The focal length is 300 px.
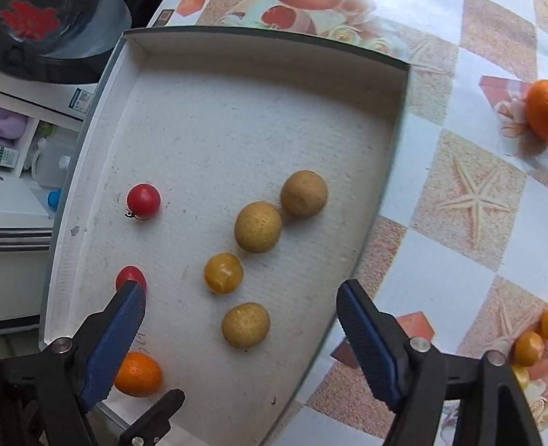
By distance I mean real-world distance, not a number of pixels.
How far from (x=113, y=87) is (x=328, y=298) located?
0.717ft

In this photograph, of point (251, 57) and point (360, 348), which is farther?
point (251, 57)

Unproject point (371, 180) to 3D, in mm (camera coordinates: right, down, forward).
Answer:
(56, -23, 160)

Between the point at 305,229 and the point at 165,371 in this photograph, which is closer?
the point at 305,229

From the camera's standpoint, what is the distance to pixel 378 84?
152mm

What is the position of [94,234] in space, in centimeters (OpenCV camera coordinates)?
(-14.9, 1.2, 21.5)

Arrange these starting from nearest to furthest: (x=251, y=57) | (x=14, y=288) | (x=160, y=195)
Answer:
(x=251, y=57), (x=160, y=195), (x=14, y=288)

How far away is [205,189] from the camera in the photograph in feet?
0.609

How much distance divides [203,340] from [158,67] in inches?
8.29

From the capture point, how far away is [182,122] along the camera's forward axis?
0.193 metres

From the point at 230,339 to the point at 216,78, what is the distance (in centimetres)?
16.9

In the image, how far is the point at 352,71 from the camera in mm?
151

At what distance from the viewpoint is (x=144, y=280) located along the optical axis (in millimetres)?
191

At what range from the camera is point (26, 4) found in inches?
10.53

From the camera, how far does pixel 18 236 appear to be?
1.292 ft

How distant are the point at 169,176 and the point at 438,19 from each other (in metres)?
0.224

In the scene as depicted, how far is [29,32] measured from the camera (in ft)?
1.126

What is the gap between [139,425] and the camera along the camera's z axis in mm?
131

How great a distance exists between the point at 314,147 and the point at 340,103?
3.2 centimetres

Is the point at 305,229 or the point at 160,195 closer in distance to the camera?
the point at 305,229

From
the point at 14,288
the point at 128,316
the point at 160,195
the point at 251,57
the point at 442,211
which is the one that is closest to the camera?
the point at 128,316

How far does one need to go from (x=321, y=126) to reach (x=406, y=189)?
62mm

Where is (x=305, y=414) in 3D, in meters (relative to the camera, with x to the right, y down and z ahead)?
(0.025, 0.128, 0.168)
